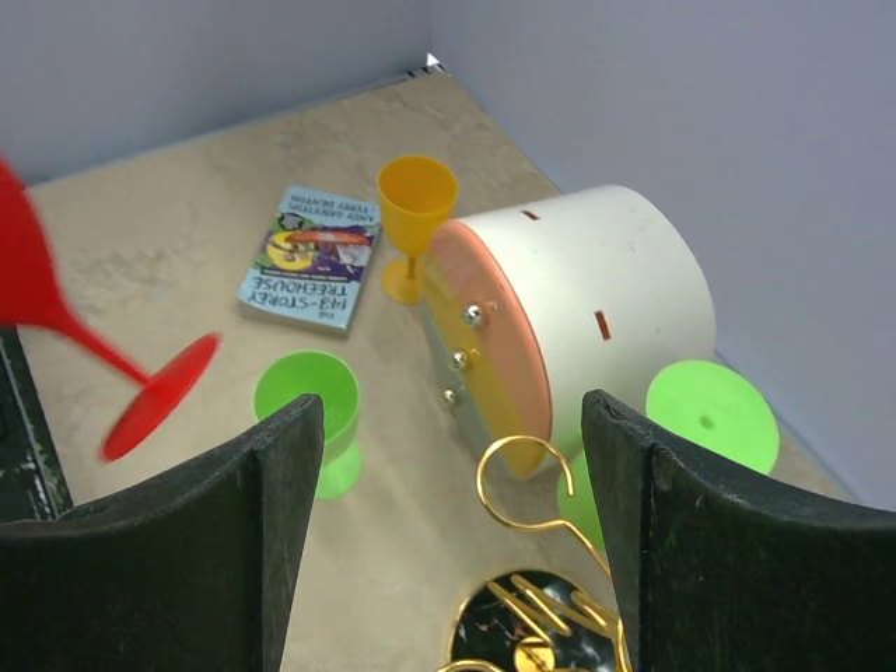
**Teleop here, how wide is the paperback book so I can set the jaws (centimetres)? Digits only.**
13

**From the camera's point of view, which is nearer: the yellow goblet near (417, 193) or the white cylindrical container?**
white cylindrical container

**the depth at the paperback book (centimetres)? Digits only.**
67

